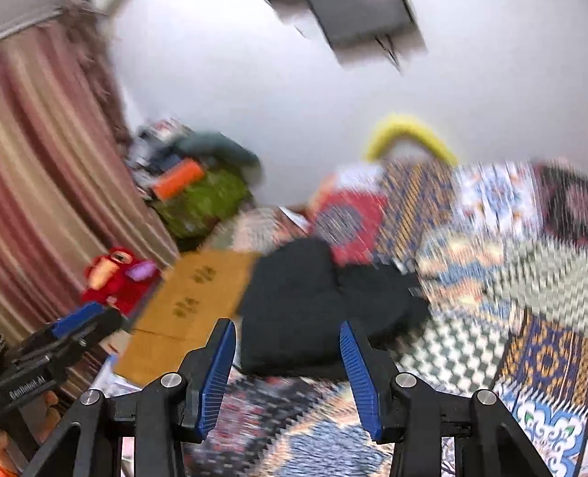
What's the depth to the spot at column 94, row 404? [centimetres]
I'd say 5.8 centimetres.
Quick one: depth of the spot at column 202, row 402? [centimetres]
The camera is 6.9 centimetres from the spot at column 202, row 402.
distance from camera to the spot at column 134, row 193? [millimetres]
It's about 1554 millimetres away.
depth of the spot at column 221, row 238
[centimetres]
Roughly 114.5 centimetres from the viewpoint.
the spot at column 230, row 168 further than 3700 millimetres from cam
nope
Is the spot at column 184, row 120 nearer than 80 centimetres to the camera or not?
nope
